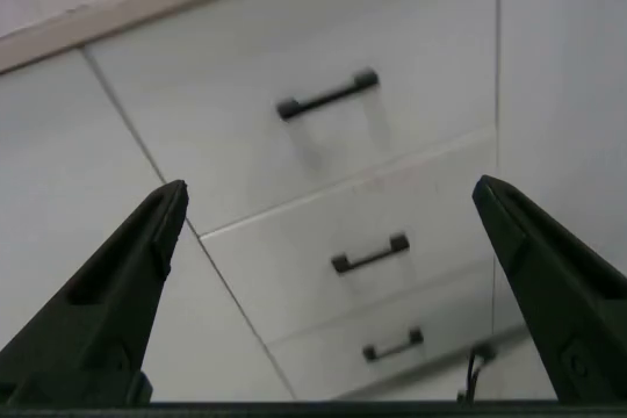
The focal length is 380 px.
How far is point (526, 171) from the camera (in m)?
0.486
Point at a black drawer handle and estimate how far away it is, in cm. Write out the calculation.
Position in the image: (366, 79)
Opposite edges: (277, 113), (376, 74)
Size in the image = √((376 - 277)² + (113 - 74)²) = 106 px
Actual size ≈ 10.1 cm
Distance = focal length × actual size / size in the image = 380 × 10.1 / 106 = 36.2 cm
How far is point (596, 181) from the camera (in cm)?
53.1
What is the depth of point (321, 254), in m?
0.476
